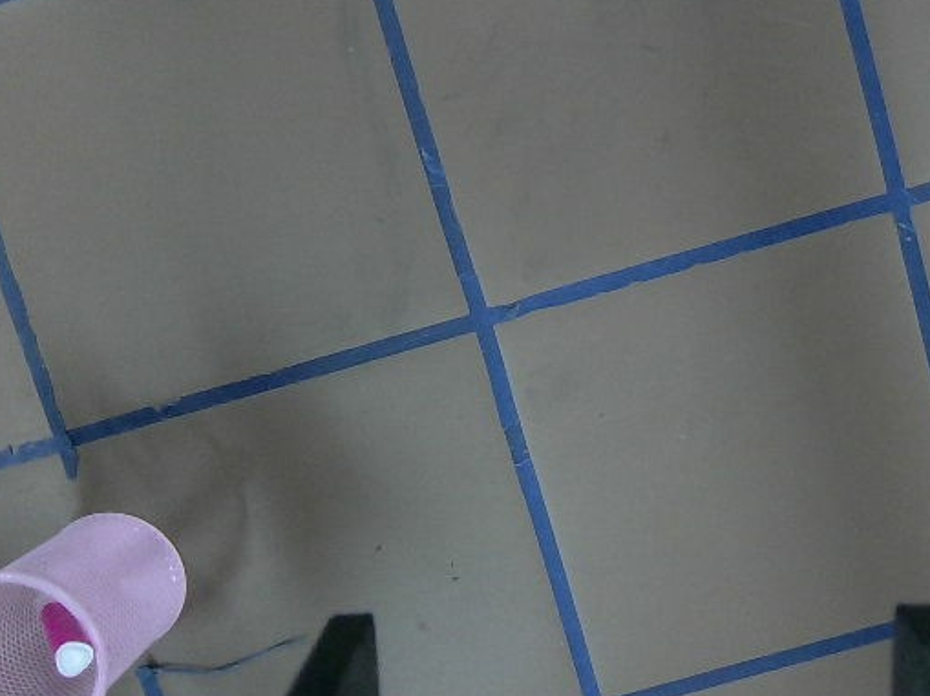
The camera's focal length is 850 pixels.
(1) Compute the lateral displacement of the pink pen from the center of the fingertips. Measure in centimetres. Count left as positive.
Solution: 23.2
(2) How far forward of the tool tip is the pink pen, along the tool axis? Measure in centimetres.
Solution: 20.1
